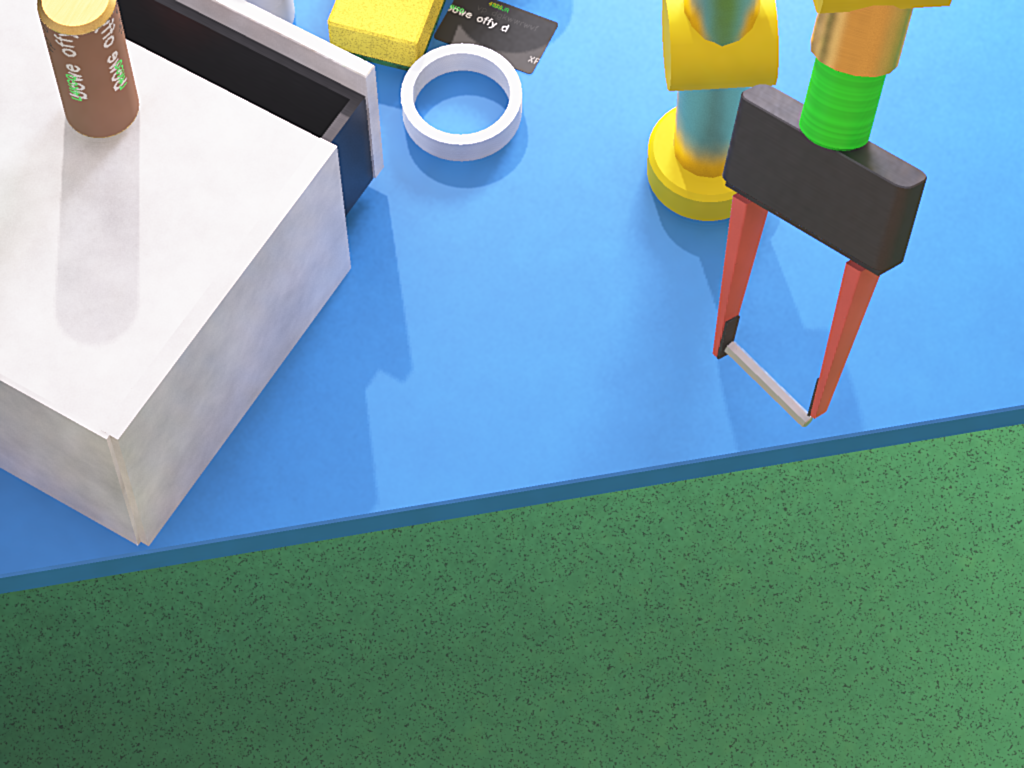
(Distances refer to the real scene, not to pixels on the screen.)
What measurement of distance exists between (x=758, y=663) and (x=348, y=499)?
1051mm

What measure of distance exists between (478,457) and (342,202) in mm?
210

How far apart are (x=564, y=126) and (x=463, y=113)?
0.080 metres

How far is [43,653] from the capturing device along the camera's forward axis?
302.0cm

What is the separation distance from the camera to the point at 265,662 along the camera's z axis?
9.885ft

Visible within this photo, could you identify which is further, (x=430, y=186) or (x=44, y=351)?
(x=430, y=186)

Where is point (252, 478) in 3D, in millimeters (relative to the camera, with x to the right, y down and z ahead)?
(-189, 69, 2060)

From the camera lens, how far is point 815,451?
6.840ft

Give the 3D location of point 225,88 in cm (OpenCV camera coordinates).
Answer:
(-21.8, -22.5, 216.0)

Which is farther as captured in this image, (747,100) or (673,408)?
(673,408)

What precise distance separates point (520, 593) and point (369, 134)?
1031 millimetres

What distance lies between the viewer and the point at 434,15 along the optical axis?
2.229m

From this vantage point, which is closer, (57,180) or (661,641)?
(57,180)

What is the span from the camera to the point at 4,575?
79.79 inches

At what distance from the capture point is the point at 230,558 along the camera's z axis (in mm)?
3071

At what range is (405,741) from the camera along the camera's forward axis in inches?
116.91

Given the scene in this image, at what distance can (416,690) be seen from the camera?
9.831ft
